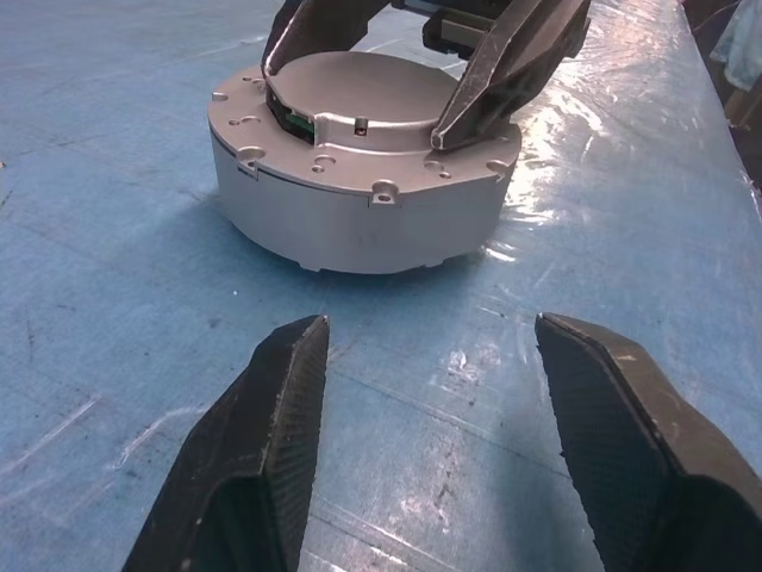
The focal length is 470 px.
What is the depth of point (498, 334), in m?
0.13
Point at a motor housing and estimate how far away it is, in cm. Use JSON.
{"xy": [357, 203], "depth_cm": 10.9}
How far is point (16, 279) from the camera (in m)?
0.13
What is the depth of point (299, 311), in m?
0.13
